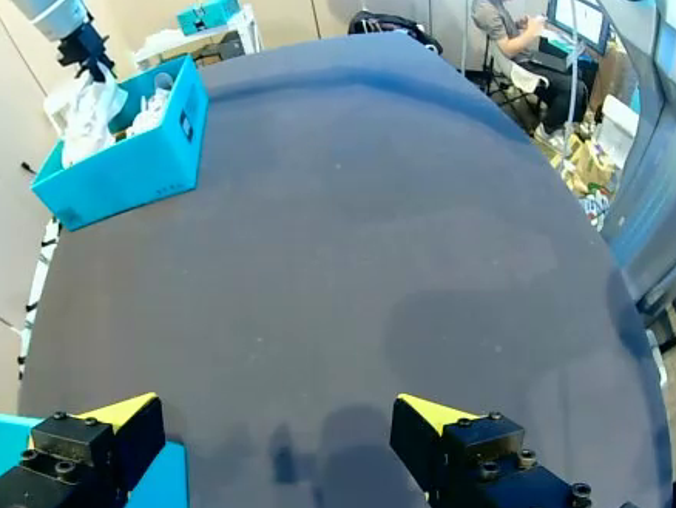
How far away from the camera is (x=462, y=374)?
31.8cm

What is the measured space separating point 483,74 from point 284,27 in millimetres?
1460

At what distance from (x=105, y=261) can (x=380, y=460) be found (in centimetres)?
50.1

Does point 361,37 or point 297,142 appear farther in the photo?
point 361,37

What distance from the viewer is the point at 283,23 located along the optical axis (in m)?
1.925

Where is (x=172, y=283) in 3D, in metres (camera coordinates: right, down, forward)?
(-0.227, 0.039, 0.407)

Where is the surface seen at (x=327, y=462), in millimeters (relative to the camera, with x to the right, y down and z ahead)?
(-2, 203, 274)

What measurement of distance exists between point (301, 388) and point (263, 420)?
0.176 ft

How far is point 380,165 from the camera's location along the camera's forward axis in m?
0.509

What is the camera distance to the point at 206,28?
4.889 ft

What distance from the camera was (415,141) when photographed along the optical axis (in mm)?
545

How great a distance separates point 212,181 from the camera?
0.523 m

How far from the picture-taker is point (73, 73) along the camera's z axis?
1571 mm

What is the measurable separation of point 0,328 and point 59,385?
4.530 feet

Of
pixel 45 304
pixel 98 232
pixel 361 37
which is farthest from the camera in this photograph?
pixel 361 37

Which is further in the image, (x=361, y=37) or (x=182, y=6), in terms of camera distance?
(x=182, y=6)

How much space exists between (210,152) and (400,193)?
0.367m

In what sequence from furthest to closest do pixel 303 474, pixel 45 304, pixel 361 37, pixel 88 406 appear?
pixel 361 37, pixel 45 304, pixel 88 406, pixel 303 474

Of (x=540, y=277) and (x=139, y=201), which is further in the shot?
(x=139, y=201)

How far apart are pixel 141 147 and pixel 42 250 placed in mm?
1826

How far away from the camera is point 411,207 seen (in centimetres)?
45.4

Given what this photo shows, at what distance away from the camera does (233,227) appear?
1.495ft

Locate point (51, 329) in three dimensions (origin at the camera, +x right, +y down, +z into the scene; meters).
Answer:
(-0.460, 0.118, 0.369)
